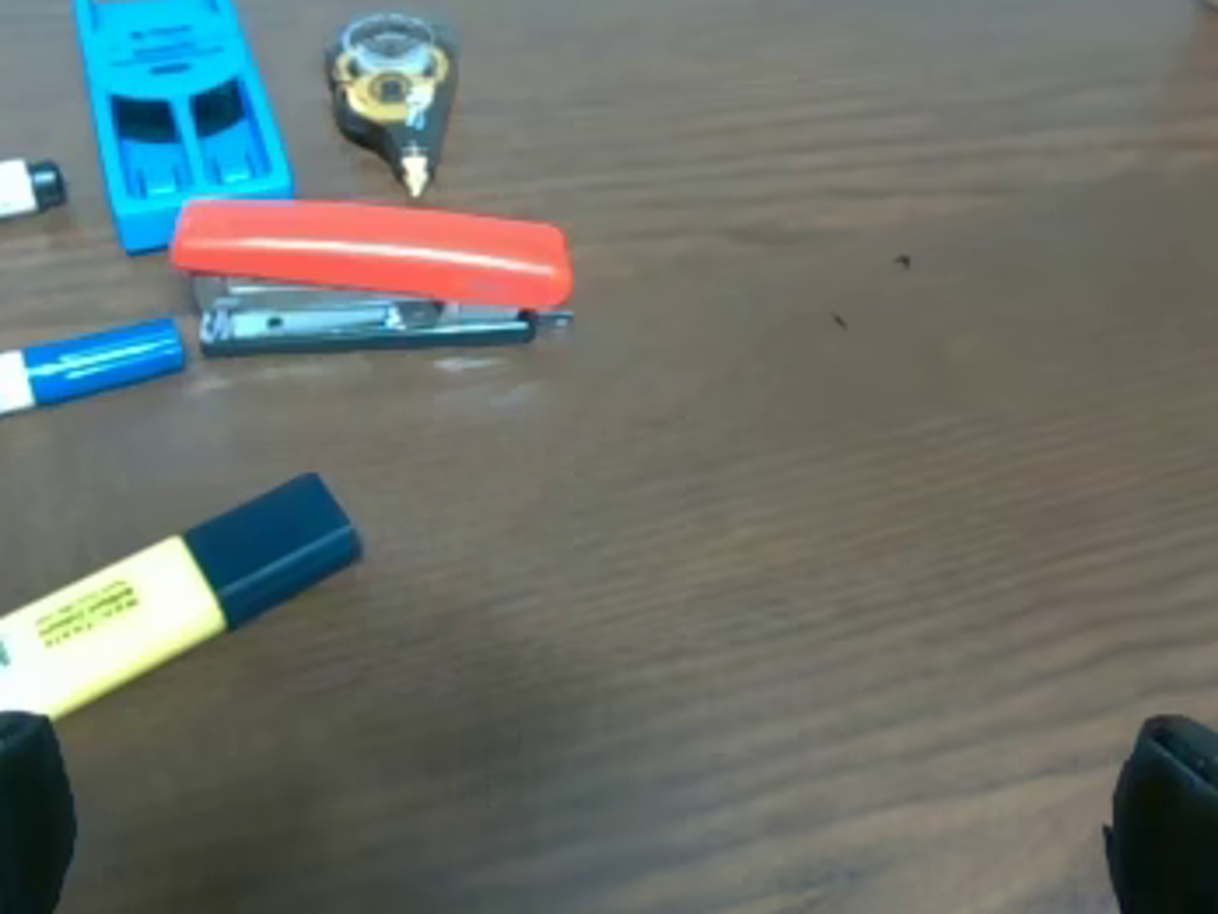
Operator: Guess how far the dark cap at 274,544 is from the lens. No need to be exact.
Robot: About 252 mm from the camera.
Operator: Hey, how wide's the dark cap at 274,544? No need to be exact.
Robot: Around 22 mm, I'd say.
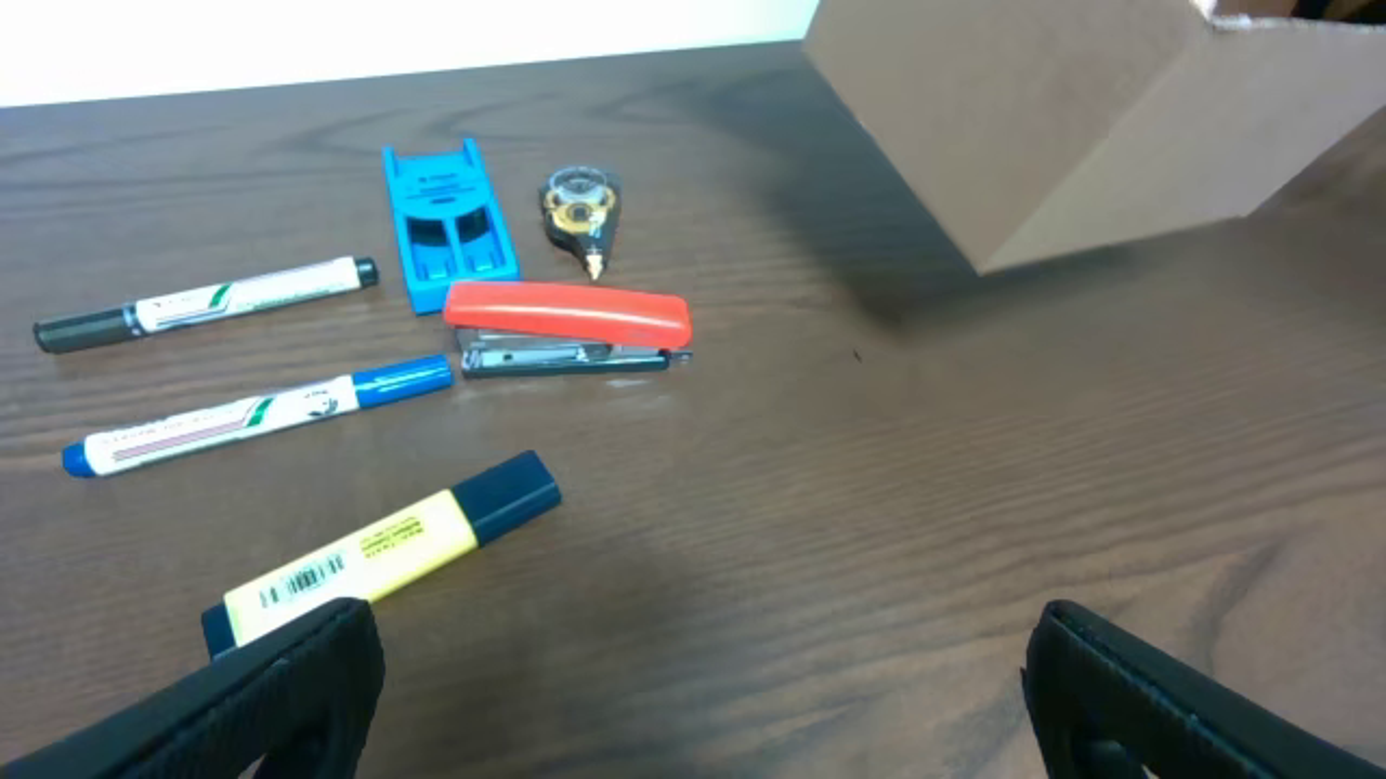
Operator: Guess how far the blue-capped marker at 109,453 is from the lens. No need to be exact.
Robot: About 259 mm from the camera.
Operator: Hey, how wide's the highlighter at 406,544? No need to be exact.
Robot: Around 23 mm, I'd say.
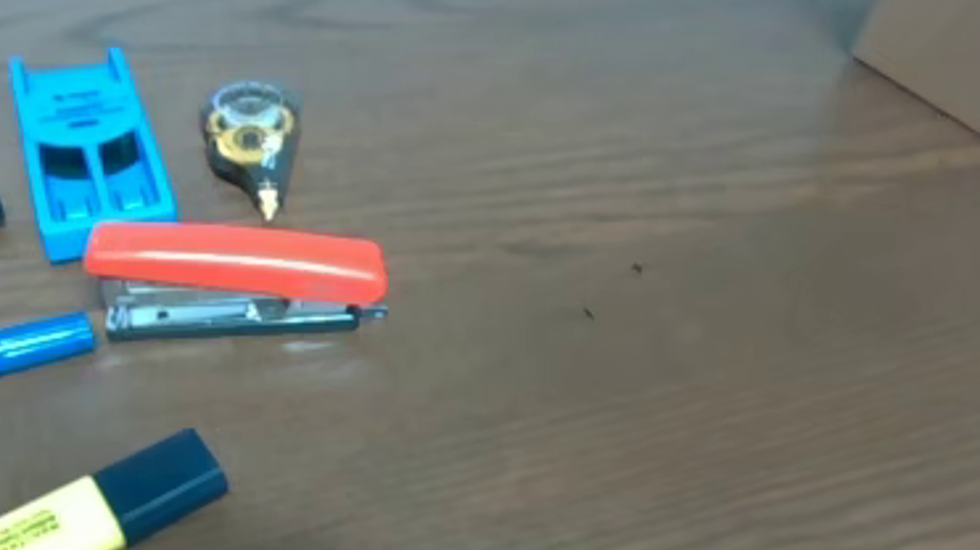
Operator: Guess how far the highlighter at 46,540 is from the lens. No need to be exact.
Robot: About 237 mm from the camera.
